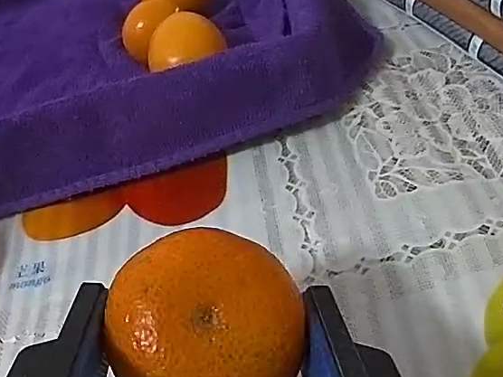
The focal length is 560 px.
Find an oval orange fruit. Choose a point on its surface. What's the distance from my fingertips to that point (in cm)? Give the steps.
Where the fingertips would meet: at (210, 310), depth ≈ 12.9 cm
Oval orange fruit: at (182, 38), depth ≈ 21.1 cm
Ahead = object depth − fingertip depth = 21.1 − 12.9 = 8.2 cm
Right of the fingertips ≈ -1.0 cm
Down from the fingertips ≈ -8.2 cm
Total distance = √(ahead² + right² + down²) = √(8.2² + (-1.0)² + (-8.2)²) = 11.6 cm
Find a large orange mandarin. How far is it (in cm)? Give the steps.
Position in the image: (202, 311)
Opposite edges: (104, 328), (305, 328)
Span in pixels = 305 − 104 = 201 px
True span ≈ 3.8 cm
Distance = focal length × true span / span in pixels = 560 × 3.8 / 201 = 10.6 cm
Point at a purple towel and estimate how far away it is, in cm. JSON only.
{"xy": [1, 83], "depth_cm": 28.8}
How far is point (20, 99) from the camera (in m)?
0.27
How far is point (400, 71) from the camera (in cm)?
21.6
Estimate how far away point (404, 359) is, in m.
0.13
